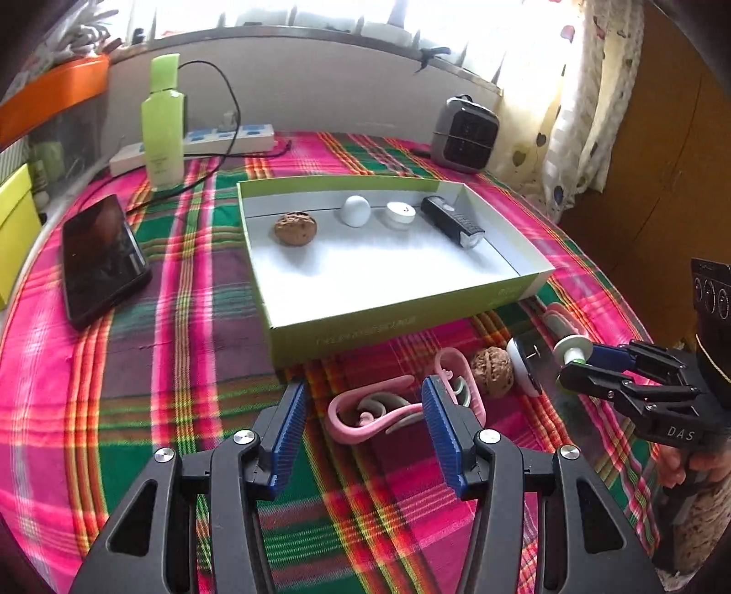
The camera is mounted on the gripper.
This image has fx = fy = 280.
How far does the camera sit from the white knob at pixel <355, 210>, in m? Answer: about 0.219 m
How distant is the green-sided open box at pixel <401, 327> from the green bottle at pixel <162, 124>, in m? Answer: about 0.295 m
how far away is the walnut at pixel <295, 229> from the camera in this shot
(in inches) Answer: about 7.2 in
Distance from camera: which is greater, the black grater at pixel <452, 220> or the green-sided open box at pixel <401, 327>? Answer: the black grater
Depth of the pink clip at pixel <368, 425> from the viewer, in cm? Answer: about 11.8 cm
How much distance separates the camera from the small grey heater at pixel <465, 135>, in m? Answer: about 0.386 m
